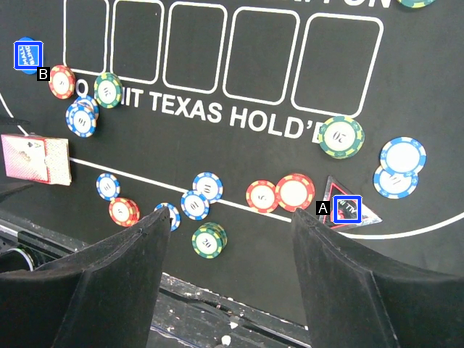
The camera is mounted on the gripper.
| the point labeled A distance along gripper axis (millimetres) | 88 |
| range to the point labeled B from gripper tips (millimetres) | 426 |
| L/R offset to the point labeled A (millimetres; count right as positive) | 124 |
